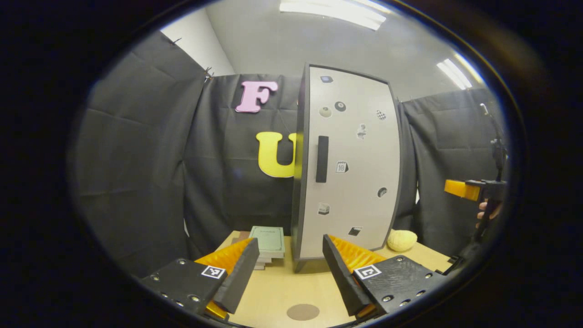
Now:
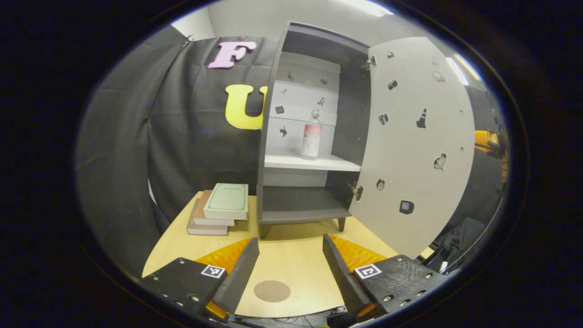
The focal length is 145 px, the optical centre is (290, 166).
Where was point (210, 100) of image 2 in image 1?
[242, 148]
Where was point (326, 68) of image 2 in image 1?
hidden
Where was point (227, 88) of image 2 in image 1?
[258, 136]
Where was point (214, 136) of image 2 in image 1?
[250, 182]
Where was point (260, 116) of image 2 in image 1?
[292, 165]
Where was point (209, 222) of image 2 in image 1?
hidden
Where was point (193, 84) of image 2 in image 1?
[224, 132]
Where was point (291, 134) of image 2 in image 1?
hidden
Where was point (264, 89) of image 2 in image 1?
[293, 136]
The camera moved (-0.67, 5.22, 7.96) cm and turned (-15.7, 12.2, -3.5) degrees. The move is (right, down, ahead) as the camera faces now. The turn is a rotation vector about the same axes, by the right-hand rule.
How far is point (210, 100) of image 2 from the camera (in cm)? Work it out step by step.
In image 1: (242, 148)
Lens distortion: too large to triangulate
Depth by eye ≈ 68.0 cm
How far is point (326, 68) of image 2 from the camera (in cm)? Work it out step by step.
In image 1: hidden, so can't triangulate
Depth by eye ≈ 63.2 cm
